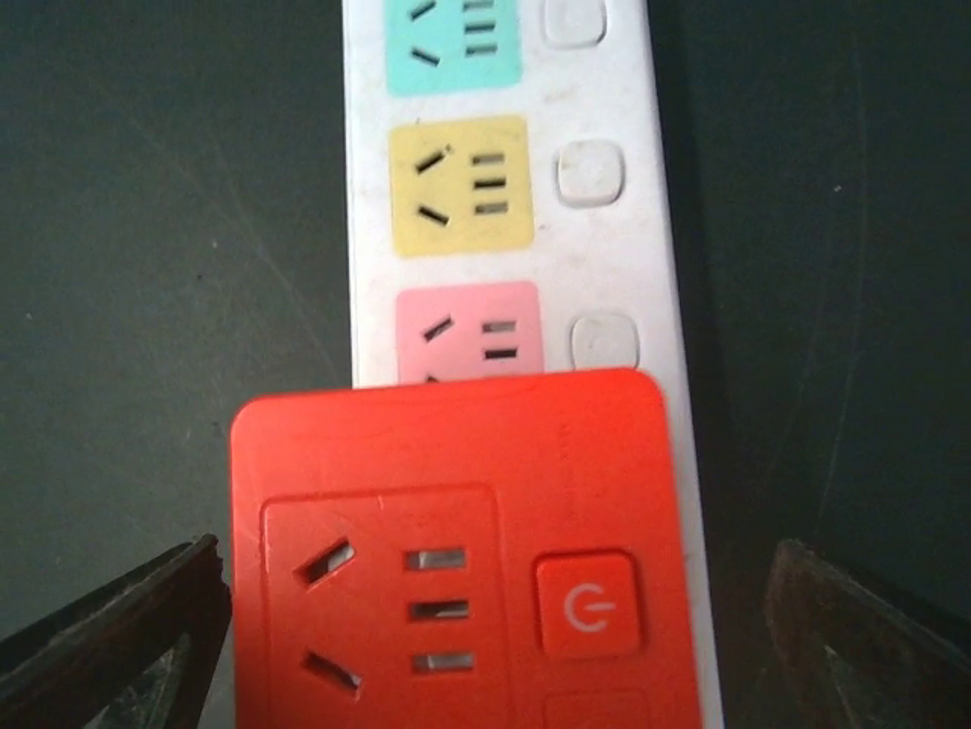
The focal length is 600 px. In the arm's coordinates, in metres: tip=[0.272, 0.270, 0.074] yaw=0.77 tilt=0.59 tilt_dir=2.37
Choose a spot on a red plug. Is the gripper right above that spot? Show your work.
Red plug: at (457, 550)
Spot straight below the gripper: (496, 573)
Gap right in the image ≈ -0.004 m
Gap up in the image ≈ 0.007 m
Image right, in the arm's axes = (cos(yaw), sin(yaw)) = (cos(0.77), sin(0.77)) = (0.718, 0.696)
Image up, in the arm's axes = (-sin(yaw), cos(yaw)) = (-0.696, 0.718)
Move = gap right × image right + gap up × image up = -0.004 × (0.718, 0.696) + 0.007 × (-0.696, 0.718) = (-0.008, 0.002) m
Target = tip + move = (0.272, 0.270) + (-0.008, 0.002) = (0.264, 0.272) m
Length of the move = √((-0.008)² + 0.002²) = 0.008 m
Lined up (within 0.02 m)? 0.008 < 0.02, so yes
